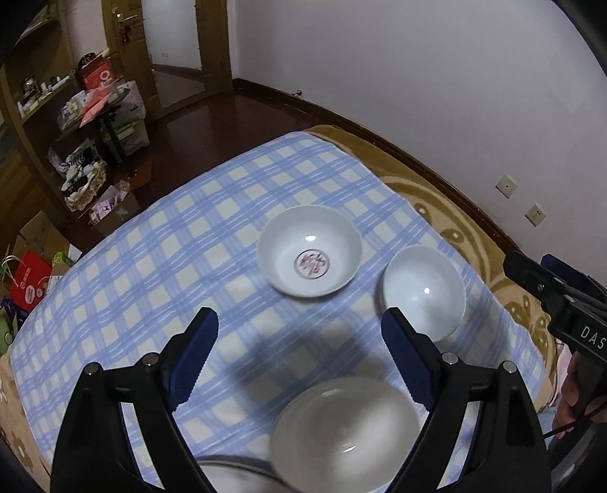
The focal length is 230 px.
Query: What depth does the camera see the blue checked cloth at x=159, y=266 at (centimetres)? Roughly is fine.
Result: 28 cm.
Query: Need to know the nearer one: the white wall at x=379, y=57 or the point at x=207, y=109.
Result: The white wall at x=379, y=57.
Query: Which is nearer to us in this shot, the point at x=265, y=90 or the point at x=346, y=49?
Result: The point at x=346, y=49.
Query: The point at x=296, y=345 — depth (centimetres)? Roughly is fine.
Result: 24 cm.
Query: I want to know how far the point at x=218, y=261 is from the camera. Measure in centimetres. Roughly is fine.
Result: 29 cm.
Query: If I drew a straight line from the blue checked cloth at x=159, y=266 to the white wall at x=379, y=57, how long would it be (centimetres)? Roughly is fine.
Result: 120 cm.
